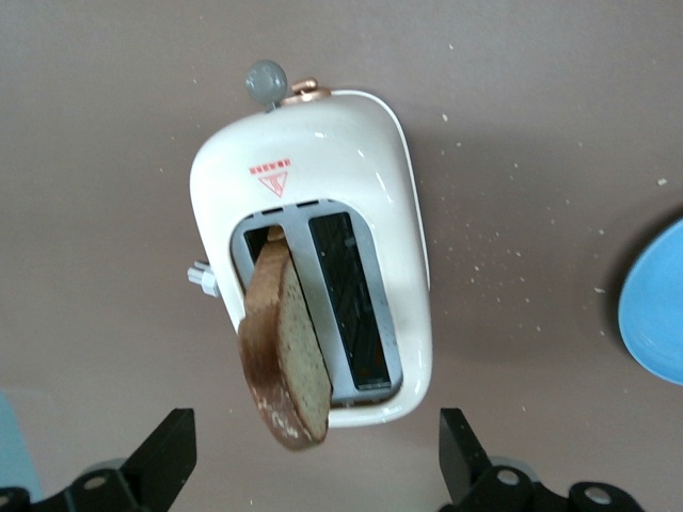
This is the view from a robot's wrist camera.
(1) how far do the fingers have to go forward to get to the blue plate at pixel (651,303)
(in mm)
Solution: I'd say 229 millimetres.
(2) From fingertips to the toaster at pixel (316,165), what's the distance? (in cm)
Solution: 12.7 centimetres from the fingertips.
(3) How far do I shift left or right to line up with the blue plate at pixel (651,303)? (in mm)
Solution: 303 millimetres to the right, roughly.
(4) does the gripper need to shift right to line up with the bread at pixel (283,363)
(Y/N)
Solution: N.
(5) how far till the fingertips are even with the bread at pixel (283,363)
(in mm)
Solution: Around 40 millimetres to go.
